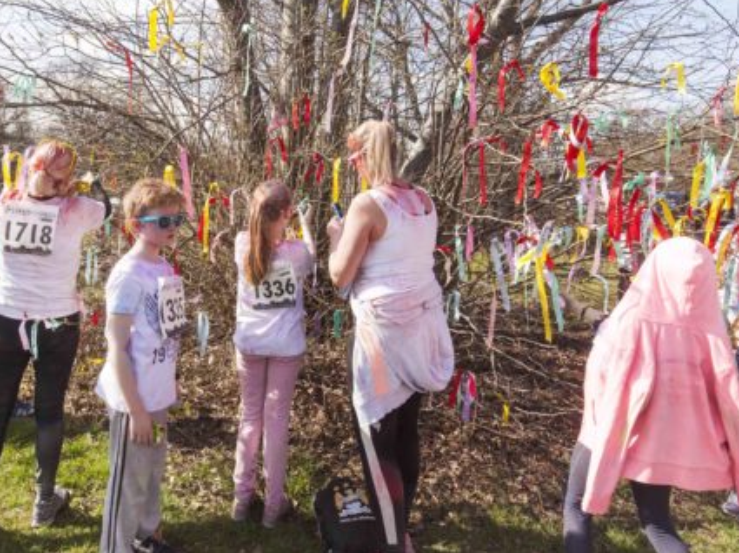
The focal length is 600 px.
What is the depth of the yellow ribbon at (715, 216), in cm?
318.4
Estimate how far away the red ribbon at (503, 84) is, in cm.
344.9
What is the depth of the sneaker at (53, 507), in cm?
295.5
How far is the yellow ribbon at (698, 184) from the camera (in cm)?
325.2
